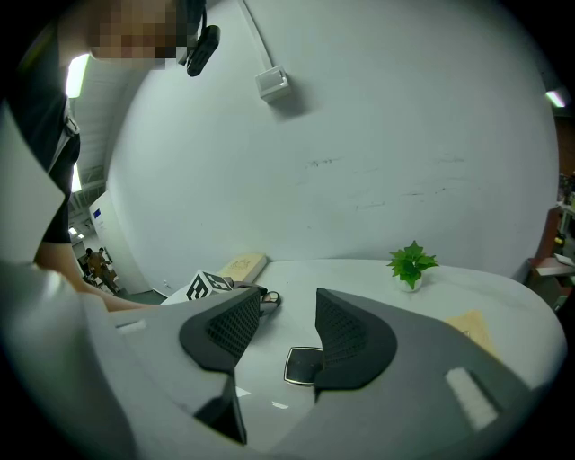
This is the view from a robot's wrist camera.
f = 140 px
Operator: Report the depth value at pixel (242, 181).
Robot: Maybe 44.5 centimeters.
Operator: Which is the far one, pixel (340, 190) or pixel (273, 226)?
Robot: Pixel (273, 226), by depth.
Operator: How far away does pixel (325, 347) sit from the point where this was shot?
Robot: Pixel (325, 347) sits about 7.8 centimeters away.
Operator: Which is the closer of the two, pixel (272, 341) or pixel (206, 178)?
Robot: Pixel (272, 341), it seems.
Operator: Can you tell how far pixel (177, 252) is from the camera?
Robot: It's about 78.3 centimeters away.
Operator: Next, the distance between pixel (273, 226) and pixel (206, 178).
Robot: Roughly 34.3 centimeters in a straight line.
